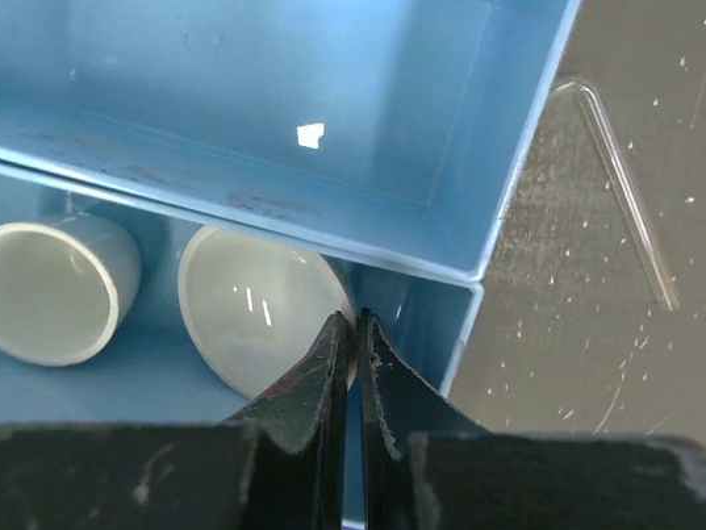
Next, the distance between the point at (556,133) and the point at (513,63). Give it in cm.
approx. 6.0 centimetres

Depth check: is the point at (132,251) in front of the point at (462,417) from the camera's point of view?
no

From the camera, how far is the point at (556,133)? Give it in cm.
approx. 17.2 centimetres

Find the depth of the point at (288,428). Give it in cm.
approx. 7.3 centimetres

